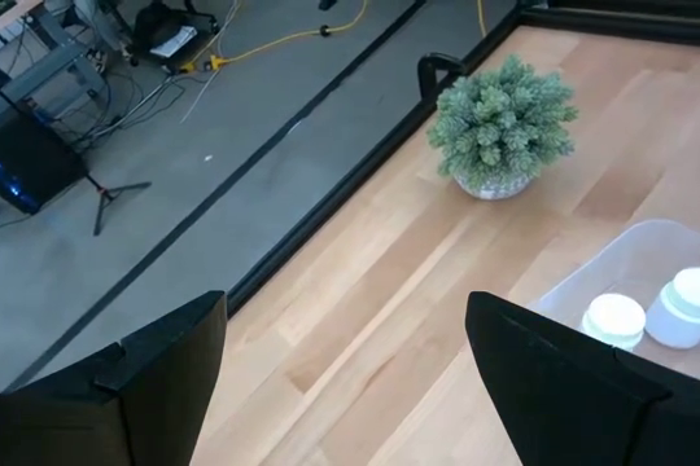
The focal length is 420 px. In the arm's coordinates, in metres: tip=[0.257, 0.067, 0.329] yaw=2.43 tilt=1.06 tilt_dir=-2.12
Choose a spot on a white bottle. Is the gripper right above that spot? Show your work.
White bottle: at (677, 308)
Spot straight below the gripper: below the picture
Error right in the picture ≈ 0.224 m
Error up in the picture ≈ 0.109 m
Picture right, in the arm's axes = (cos(yaw), sin(yaw)) = (cos(2.43), sin(2.43)) = (-0.757, 0.653)
Picture up, in the arm's axes = (-sin(yaw), cos(yaw)) = (-0.653, -0.757)
Move = error right × picture right + error up × picture up = 0.224 × (-0.757, 0.653) + 0.109 × (-0.653, -0.757) = (-0.241, 0.064) m
New position = tip + move = (0.257, 0.067) + (-0.241, 0.064) = (0.016, 0.131) m
Distance to move = √((-0.241)² + 0.064²) = 0.249 m
Lined up (within 0.02 m)? 0.249 ≥ 0.02, so no
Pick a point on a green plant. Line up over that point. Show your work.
Green plant: at (499, 133)
Spot straight below the gripper: below the picture
Error right in the picture ≈ 0.145 m
Error up in the picture ≈ 0.296 m
Picture right, in the arm's axes = (cos(yaw), sin(yaw)) = (cos(2.43), sin(2.43)) = (-0.757, 0.653)
Picture up, in the arm's axes = (-sin(yaw), cos(yaw)) = (-0.653, -0.757)
Move = error right × picture right + error up × picture up = 0.145 × (-0.757, 0.653) + 0.296 × (-0.653, -0.757) = (-0.303, -0.129) m
New position = tip + move = (0.257, 0.067) + (-0.303, -0.129) = (-0.046, -0.062) m
Distance to move = √((-0.303)² + (-0.129)²) = 0.329 m
Lined up before the move (within 0.02 m)? 0.329 ≥ 0.02, so no
